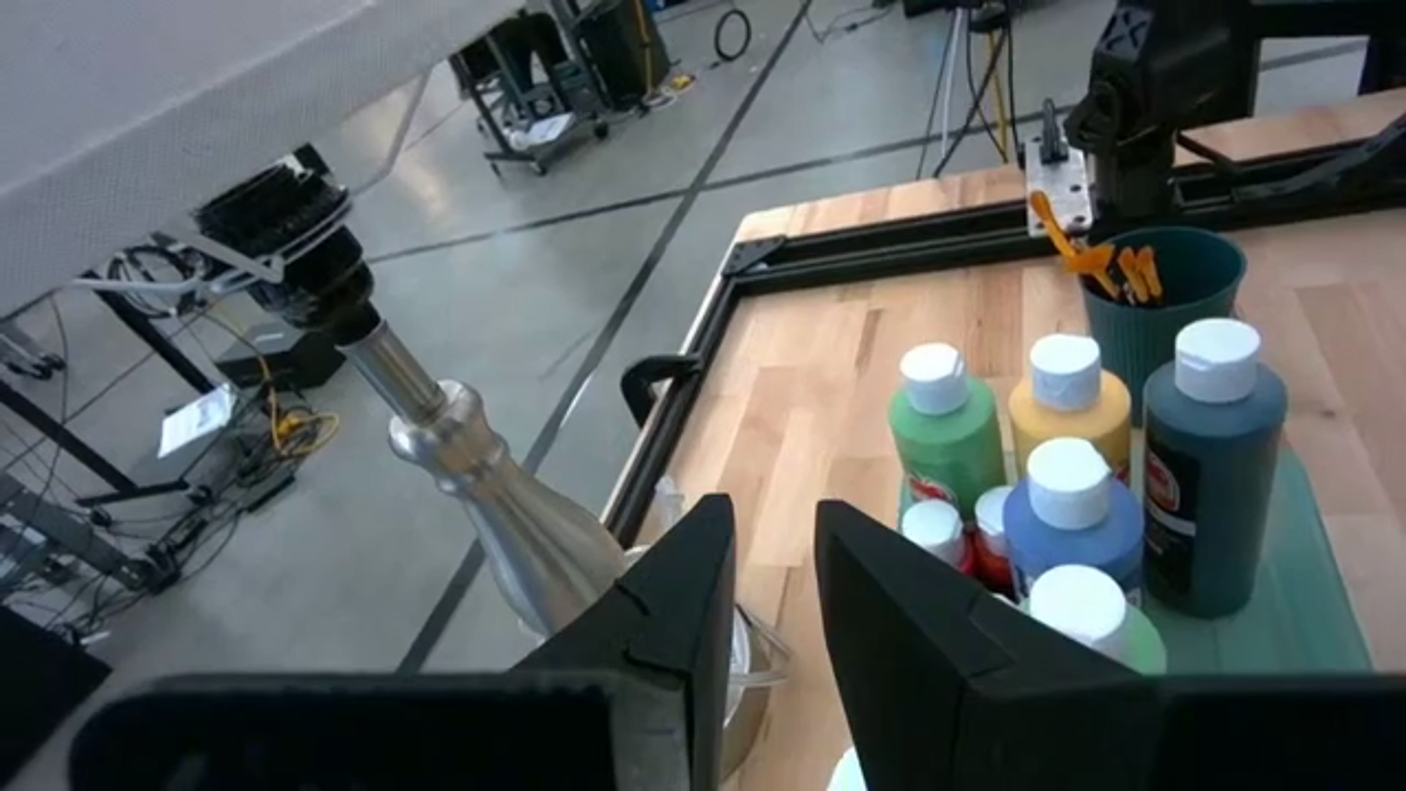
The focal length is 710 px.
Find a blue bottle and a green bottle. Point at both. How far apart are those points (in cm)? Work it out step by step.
Blue bottle: at (1070, 506), depth ≈ 25.5 cm
Green bottle: at (945, 425), depth ≈ 32.8 cm
Difference in the image plane ≈ 3.4 cm
Depth difference = 32.8 - 25.5 = 7.3 cm
Distance = √(difference in the image plane² + depth difference²) = √(3.4² + 7.3²) = 8.1 cm
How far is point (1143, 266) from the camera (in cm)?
34.9
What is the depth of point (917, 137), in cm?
278.5
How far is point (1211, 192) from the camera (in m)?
0.581
